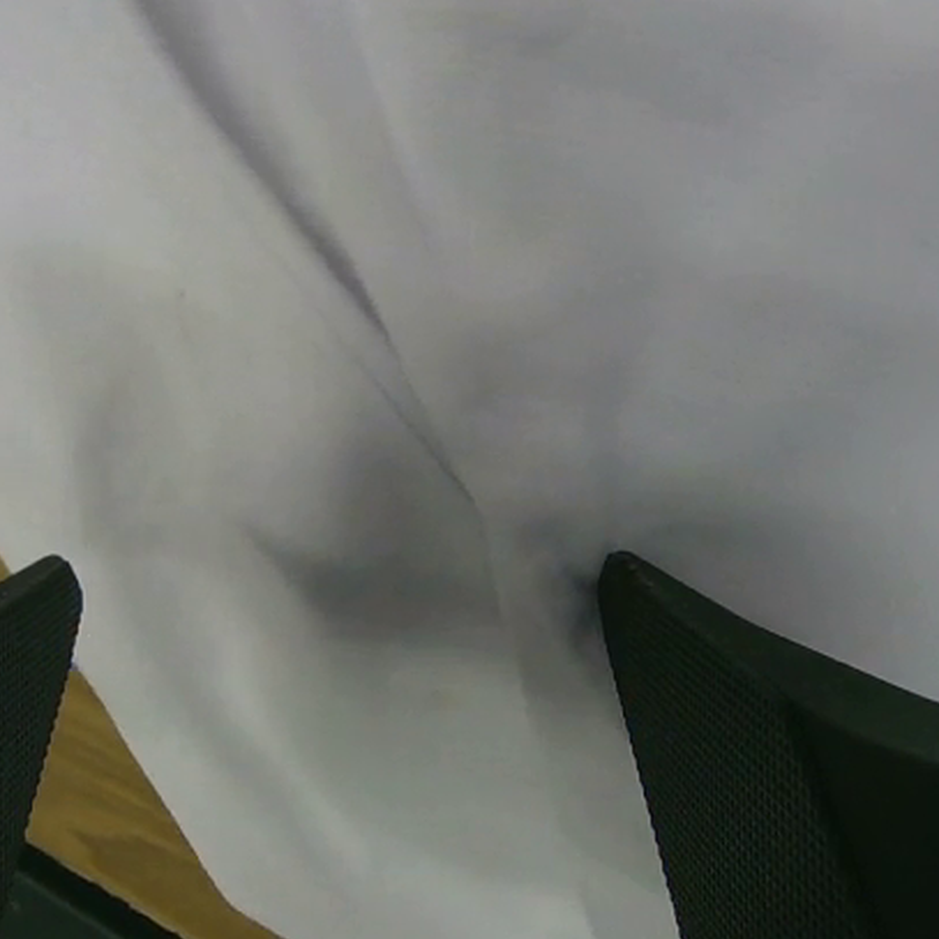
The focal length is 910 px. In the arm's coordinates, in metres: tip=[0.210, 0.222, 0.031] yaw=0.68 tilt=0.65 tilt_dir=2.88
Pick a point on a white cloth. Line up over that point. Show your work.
White cloth: at (347, 266)
Spot straight below the gripper: (381, 527)
Gap right in the image ~ -0.006 m
Gap up in the image ~ 0.047 m
Image right, in the arm's axes = (cos(yaw), sin(yaw)) = (cos(0.68), sin(0.68)) = (0.778, 0.629)
Image up, in the arm's axes = (-sin(yaw), cos(yaw)) = (-0.629, 0.778)
Move = gap right * image right + gap up * image up = -0.006 * (0.778, 0.629) + 0.047 * (-0.629, 0.778) = (-0.034, 0.033) m
Goal = tip + move = (0.210, 0.222) + (-0.034, 0.033) = (0.176, 0.255) m
Length of the move = sqrt((-0.034)**2 + 0.033**2) = 0.047 m
Already lined up (within 0.02 m)? 0.047 >= 0.02, so no
